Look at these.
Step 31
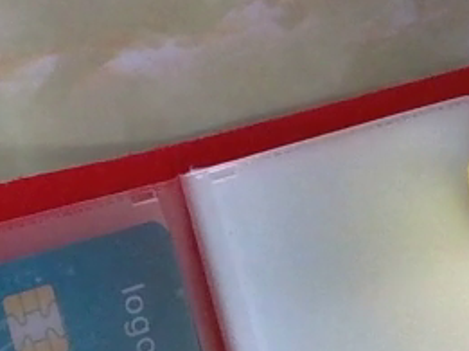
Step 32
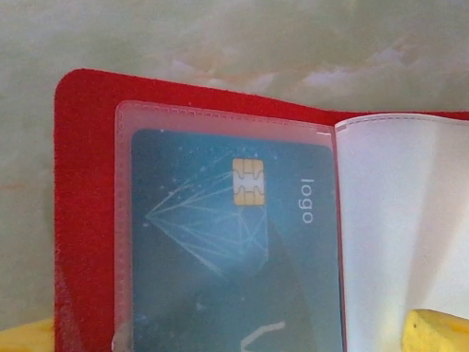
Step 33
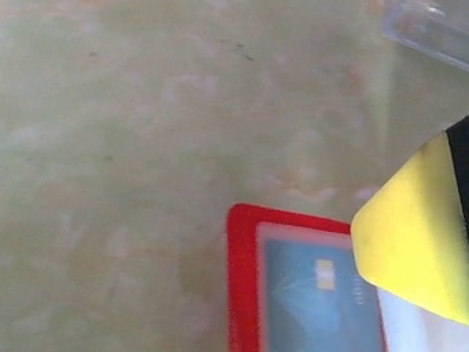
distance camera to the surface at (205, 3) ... 25.0 centimeters
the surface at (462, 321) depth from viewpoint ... 9.4 centimeters
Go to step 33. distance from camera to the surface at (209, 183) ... 21.7 centimeters
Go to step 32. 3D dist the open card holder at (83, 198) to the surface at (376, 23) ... 10.5 centimeters
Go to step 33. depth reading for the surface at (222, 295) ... 20.1 centimeters
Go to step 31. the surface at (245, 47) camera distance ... 13.9 centimeters
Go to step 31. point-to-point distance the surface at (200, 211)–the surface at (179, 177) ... 0.7 centimeters
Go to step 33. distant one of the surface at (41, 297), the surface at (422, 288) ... the surface at (41, 297)
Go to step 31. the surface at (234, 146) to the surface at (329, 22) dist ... 3.4 centimeters
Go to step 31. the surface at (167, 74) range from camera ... 13.2 centimeters
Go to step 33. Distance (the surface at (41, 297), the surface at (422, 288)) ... 13.6 centimeters
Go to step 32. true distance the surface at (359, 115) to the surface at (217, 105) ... 4.6 centimeters
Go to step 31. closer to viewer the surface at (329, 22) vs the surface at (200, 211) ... the surface at (200, 211)
